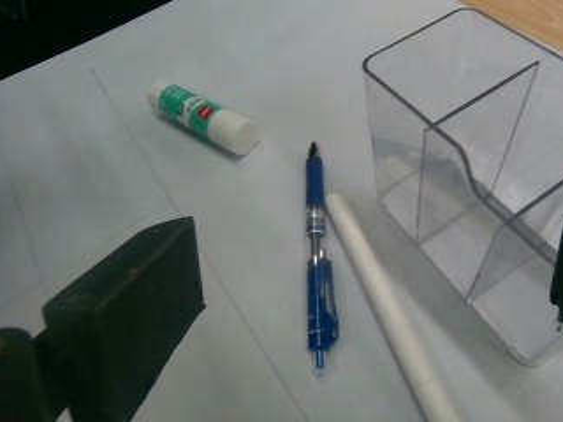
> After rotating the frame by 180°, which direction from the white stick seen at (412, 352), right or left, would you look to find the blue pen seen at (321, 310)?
right
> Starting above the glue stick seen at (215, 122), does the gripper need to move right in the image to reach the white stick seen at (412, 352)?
yes
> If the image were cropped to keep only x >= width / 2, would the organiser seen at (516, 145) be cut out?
no
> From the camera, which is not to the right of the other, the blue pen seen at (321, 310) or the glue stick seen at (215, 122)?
the glue stick
